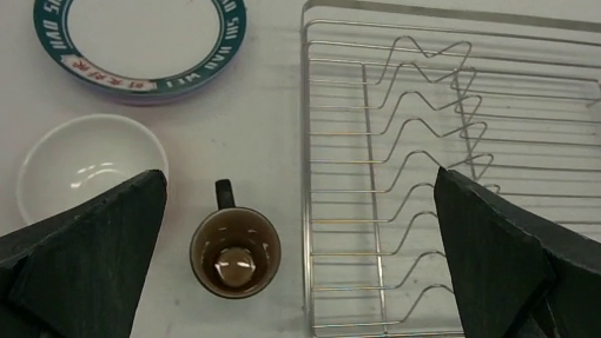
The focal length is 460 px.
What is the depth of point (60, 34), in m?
0.43
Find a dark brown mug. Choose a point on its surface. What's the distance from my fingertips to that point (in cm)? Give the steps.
Where the fingertips would meet: at (296, 202), depth ≈ 14.8 cm
Dark brown mug: at (235, 251), depth ≈ 41.5 cm
Ahead = object depth − fingertip depth = 41.5 − 14.8 = 26.7 cm
Right of the fingertips ≈ -7.1 cm
Down from the fingertips ≈ 8.9 cm
Total distance = √(ahead² + right² + down²) = √(26.7² + (-7.1)² + 8.9²) = 29.0 cm
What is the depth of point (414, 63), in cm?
55.2
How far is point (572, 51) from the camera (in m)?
0.61
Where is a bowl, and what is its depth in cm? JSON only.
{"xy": [93, 152], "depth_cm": 41.0}
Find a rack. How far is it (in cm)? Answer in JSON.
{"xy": [548, 110], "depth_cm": 55.9}
